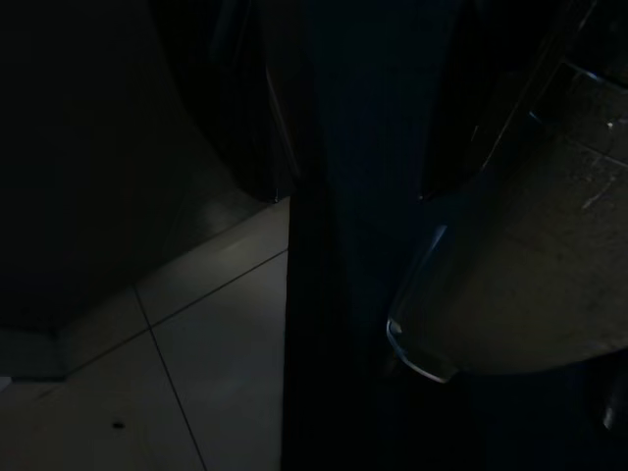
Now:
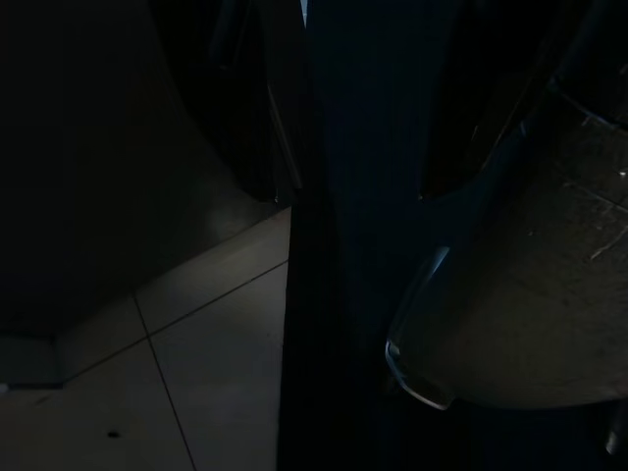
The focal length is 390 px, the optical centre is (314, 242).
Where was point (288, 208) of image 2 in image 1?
[287, 198]
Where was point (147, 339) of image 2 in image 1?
[149, 330]
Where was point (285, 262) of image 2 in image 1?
[285, 250]
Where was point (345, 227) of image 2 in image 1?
[345, 215]
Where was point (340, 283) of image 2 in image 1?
[340, 270]
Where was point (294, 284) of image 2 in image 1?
[295, 272]
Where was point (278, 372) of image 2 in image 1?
[281, 359]
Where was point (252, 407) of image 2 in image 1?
[256, 395]
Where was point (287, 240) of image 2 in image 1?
[287, 229]
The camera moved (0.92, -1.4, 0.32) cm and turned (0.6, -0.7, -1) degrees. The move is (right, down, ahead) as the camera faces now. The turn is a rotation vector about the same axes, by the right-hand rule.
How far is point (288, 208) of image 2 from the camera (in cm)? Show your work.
Match in image 1: (287, 198)
Lens distortion: small
Corrected for the turn = (287, 198) rotated by (-0.6, 0.7, 1) degrees = (293, 202)
Shift in y = 202 - 208 = -6 px, too small to triangulate
Depth: about 74.6 cm
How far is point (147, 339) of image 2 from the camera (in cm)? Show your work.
Match in image 1: (149, 330)
Lens distortion: small
Corrected for the turn = (149, 330) rotated by (-0.6, 0.7, 1) degrees = (153, 331)
Shift in y = 331 - 339 = -8 px, too small to triangulate
Depth: about 71.3 cm
